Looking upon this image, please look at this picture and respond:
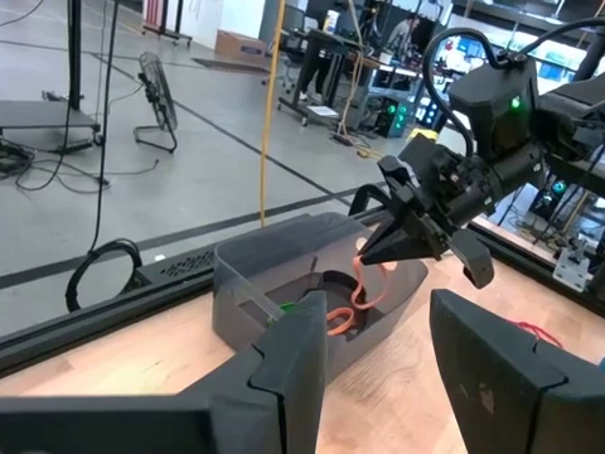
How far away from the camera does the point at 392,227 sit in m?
0.415

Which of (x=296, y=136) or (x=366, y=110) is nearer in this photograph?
(x=296, y=136)

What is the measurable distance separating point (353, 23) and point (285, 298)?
14.655 ft

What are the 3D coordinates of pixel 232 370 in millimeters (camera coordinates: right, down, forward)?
(-11, 23, 65)

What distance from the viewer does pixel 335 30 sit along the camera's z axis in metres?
4.449

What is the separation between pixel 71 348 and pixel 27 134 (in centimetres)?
268.2

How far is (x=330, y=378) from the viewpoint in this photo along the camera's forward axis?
35.3 centimetres

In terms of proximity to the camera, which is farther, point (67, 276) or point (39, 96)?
point (39, 96)

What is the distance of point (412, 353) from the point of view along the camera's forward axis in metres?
0.423

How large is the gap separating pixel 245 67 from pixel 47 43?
2676 millimetres

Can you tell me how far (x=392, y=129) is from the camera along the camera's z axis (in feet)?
16.914

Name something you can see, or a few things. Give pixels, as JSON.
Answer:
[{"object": "orange band", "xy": [354, 300]}, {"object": "bin", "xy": [309, 284]}]

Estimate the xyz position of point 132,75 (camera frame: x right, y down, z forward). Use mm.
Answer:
(-1726, -1558, 4346)

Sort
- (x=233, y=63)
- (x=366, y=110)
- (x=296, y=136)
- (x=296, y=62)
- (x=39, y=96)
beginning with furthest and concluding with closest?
(x=233, y=63) > (x=296, y=62) > (x=366, y=110) > (x=296, y=136) > (x=39, y=96)

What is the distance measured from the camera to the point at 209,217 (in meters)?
2.301

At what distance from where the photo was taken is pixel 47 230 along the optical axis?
6.009 feet

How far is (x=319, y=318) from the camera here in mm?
87

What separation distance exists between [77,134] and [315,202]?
5.083 ft
